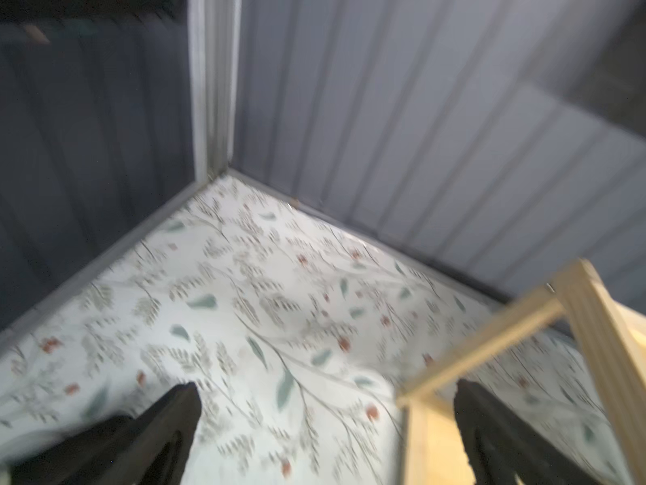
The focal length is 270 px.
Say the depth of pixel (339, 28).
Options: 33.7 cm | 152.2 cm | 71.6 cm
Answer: 33.7 cm
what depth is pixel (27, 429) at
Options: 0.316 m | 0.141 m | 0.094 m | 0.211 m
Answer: 0.211 m
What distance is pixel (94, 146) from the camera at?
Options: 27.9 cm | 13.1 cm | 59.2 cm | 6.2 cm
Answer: 27.9 cm
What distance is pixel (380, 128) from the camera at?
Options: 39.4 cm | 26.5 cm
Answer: 39.4 cm
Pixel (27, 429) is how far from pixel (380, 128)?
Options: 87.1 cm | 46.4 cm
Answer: 46.4 cm
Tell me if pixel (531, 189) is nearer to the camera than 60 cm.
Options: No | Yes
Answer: Yes
